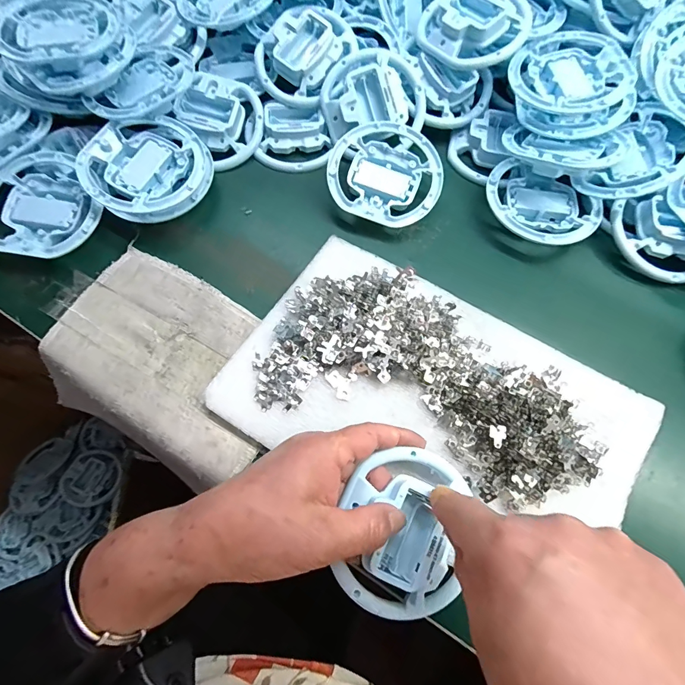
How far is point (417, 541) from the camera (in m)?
0.24
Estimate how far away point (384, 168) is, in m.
0.36
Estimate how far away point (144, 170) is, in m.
0.34
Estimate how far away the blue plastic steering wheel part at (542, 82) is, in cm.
35.7
